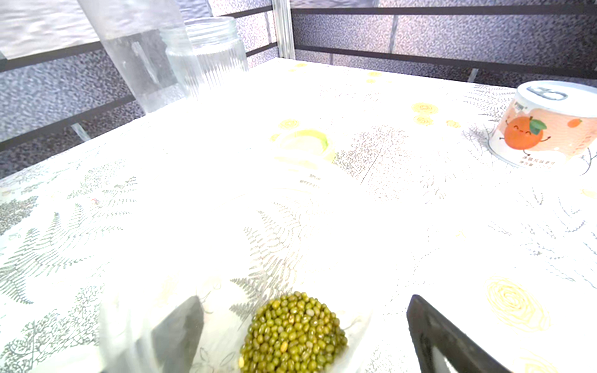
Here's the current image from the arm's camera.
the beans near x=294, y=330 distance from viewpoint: 5 in.
